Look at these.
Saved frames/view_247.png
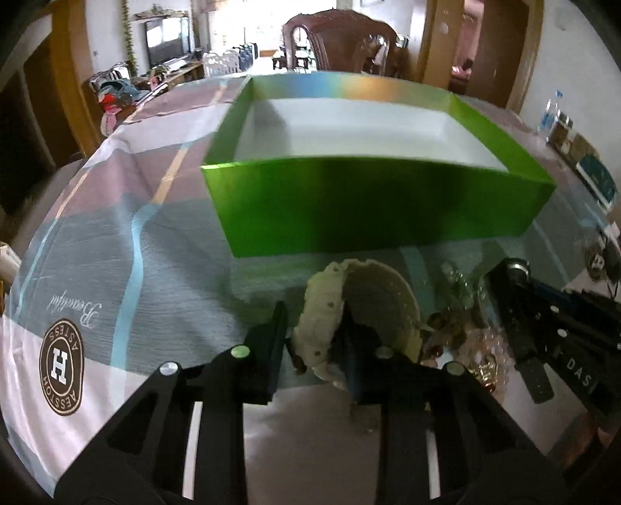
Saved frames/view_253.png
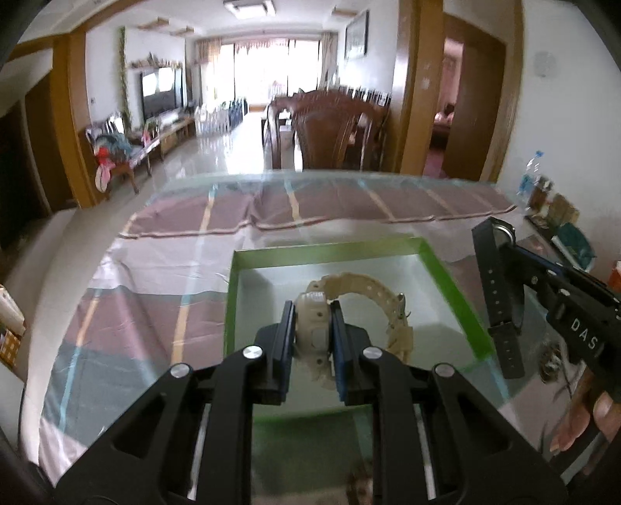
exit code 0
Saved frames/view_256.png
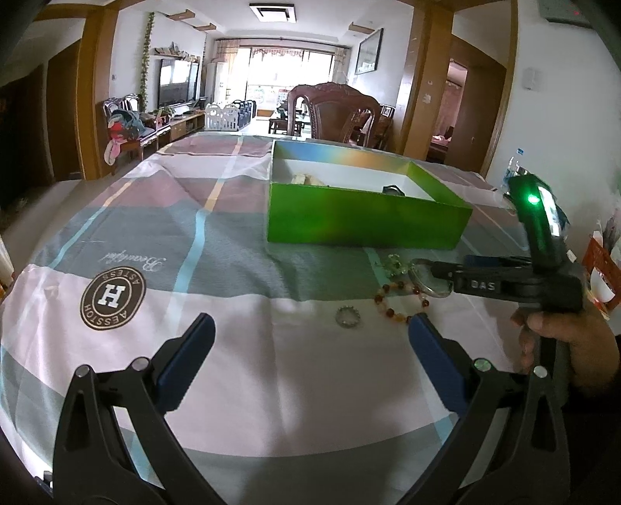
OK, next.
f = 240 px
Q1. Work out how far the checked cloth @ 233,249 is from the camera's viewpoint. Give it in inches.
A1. 9.6 inches.

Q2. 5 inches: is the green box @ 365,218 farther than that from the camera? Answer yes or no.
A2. Yes.

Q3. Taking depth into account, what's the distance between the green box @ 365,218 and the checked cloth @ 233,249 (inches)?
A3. 5.9 inches.

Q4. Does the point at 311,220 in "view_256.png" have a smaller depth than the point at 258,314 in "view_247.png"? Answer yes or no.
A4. No.

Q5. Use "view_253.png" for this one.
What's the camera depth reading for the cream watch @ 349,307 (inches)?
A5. 12.0 inches.

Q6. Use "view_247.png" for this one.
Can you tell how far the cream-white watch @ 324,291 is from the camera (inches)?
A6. 4.2 inches.

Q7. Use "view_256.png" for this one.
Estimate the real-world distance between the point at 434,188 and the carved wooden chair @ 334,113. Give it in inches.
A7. 32.6 inches.

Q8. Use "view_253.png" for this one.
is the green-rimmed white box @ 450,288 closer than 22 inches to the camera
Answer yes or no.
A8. Yes.

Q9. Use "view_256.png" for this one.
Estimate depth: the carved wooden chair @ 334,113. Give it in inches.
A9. 39.1 inches.

